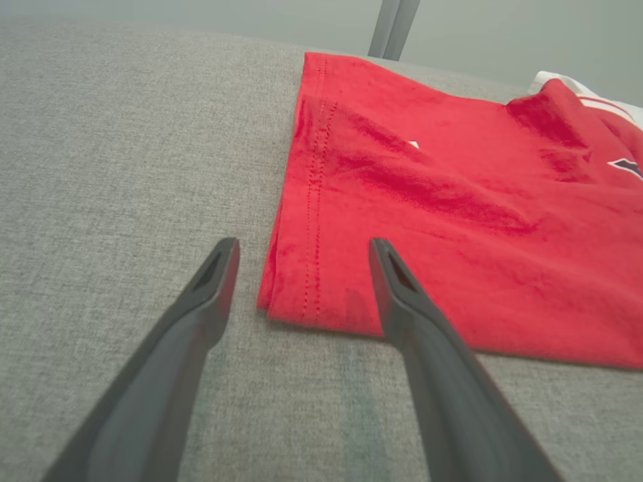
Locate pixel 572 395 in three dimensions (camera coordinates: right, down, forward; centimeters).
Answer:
(9.6, 5.9, 13.0)

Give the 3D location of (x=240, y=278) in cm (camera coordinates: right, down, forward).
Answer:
(-3.3, 1.5, 13.0)

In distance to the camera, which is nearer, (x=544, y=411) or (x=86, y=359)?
(x=86, y=359)

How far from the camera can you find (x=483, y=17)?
1.986 ft

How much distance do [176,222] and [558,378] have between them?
168 millimetres

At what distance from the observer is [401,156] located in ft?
0.578

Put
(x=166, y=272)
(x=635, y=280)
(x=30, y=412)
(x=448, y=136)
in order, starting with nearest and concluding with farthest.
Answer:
(x=30, y=412) < (x=166, y=272) < (x=635, y=280) < (x=448, y=136)

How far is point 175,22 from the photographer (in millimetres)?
551

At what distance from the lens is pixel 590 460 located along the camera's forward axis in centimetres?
11.8

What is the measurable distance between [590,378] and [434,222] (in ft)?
0.288

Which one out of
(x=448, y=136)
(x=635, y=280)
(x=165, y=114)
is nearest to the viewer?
(x=635, y=280)

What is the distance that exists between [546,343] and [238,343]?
0.121m

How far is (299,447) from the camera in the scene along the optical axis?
10.2 cm

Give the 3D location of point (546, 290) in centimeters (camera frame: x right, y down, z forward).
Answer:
(9.7, 2.1, 14.7)

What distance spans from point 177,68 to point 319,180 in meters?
0.155

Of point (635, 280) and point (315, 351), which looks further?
point (635, 280)

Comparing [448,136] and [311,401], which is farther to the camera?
[448,136]

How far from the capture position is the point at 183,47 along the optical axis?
0.840 feet

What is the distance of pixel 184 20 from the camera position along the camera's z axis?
0.550m

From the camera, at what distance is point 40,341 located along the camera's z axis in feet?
0.331

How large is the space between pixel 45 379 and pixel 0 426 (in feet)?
0.054

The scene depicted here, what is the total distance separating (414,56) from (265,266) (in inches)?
26.83

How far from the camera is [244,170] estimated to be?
0.549ft
